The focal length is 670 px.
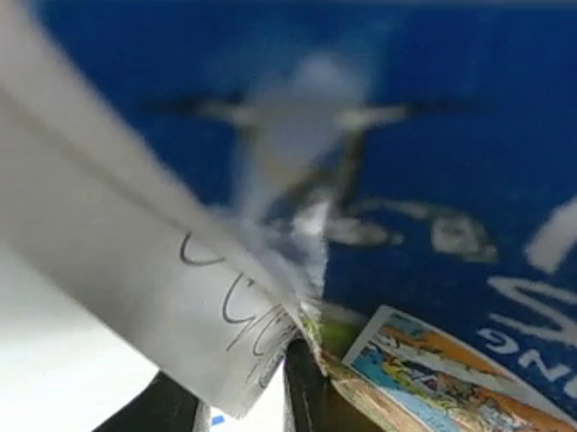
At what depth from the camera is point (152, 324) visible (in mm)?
103

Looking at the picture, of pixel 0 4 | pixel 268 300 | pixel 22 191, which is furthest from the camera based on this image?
pixel 268 300

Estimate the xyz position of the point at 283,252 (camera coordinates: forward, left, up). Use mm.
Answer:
(95, 1, -5)

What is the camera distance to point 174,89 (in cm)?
7.0

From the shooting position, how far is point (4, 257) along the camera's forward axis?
9.0 centimetres

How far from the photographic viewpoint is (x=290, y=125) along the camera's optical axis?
7.5 centimetres

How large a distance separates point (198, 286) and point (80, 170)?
3.2 cm

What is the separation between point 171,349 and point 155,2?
0.208 feet

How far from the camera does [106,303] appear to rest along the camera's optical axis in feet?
0.321

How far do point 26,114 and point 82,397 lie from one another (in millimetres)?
136

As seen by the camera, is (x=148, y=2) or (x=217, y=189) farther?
(x=217, y=189)

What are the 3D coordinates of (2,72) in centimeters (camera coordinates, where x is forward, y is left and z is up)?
(6.2, 2.7, 1.4)

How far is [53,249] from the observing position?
0.089 m

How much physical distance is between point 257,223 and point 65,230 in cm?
2.6

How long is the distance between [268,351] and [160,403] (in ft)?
0.106

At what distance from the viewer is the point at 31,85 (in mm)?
65

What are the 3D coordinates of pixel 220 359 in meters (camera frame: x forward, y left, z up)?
(0.117, 0.012, -0.026)

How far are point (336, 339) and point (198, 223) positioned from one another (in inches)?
1.26

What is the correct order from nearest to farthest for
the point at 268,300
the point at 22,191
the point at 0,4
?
the point at 0,4
the point at 22,191
the point at 268,300

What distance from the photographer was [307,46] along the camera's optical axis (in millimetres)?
67

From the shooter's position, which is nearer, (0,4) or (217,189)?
(0,4)

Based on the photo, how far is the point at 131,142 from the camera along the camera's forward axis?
7.5 cm
